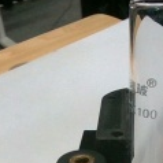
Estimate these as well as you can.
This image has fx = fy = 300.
<question>Using depth, how far is the point at (125,128) from the point at (14,77)?</question>
<answer>0.361 meters</answer>
<question>Next: the point at (151,80) or the point at (6,114), which is closer to the camera?</question>
<answer>the point at (151,80)</answer>
<question>does the point at (125,128) sit closer to the lens than the point at (30,47) does
(Y/N)</question>
<answer>Y</answer>
<question>Give the 3D distance separating the point at (143,43) and the point at (6,114).</question>
<answer>0.310 meters</answer>
<question>Estimate the true distance between the point at (30,47) and the point at (151,80).</question>
<answer>0.483 meters</answer>
